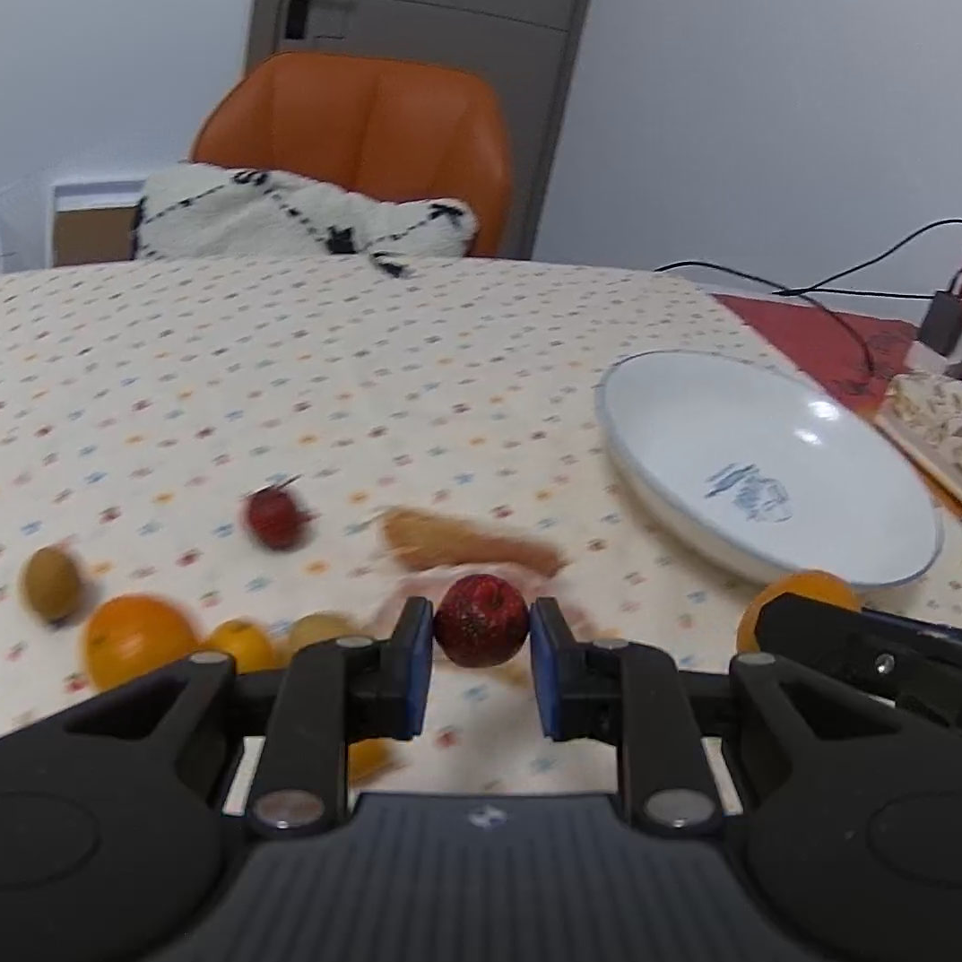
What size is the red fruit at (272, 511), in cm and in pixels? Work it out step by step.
Physical size ≈ 2.7 cm
Edge pixels: (259, 490), (293, 546)
Apparent size = √((293 − 259)² + (546 − 490)²) = 66 px
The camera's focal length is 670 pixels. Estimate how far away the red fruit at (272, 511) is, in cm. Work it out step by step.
Distance from the camera = focal length × physical size ÷ apparent size = 670 × 2.7 ÷ 66 = 27.4 cm
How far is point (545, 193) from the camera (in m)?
1.878
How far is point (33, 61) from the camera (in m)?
1.125
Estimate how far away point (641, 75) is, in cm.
140.3
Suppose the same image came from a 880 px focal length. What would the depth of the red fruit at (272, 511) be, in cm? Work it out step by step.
Distance from the camera = focal length × physical size ÷ apparent size = 880 × 2.7 ÷ 66 = 36.0 cm
